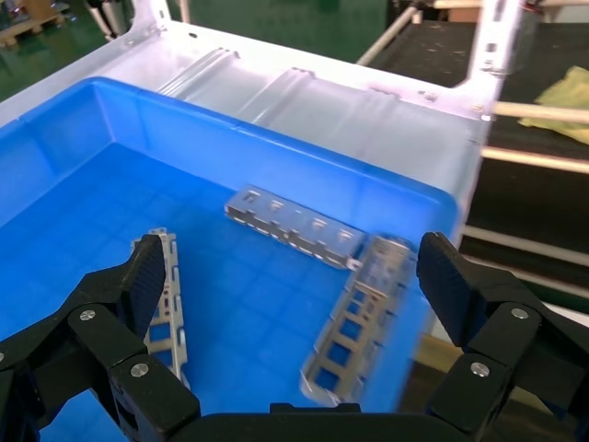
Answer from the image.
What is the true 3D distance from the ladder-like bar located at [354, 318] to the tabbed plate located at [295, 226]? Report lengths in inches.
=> 3.5 inches
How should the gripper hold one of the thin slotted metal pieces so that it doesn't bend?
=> Gently, by its long sides
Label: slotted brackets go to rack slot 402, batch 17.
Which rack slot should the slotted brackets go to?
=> Slot 402
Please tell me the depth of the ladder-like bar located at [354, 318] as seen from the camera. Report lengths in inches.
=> 11.0 inches
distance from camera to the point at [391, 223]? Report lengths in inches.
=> 12.3 inches
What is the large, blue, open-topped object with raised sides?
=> It is a plastic bin.
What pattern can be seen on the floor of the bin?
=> It has a faint grid of squares.
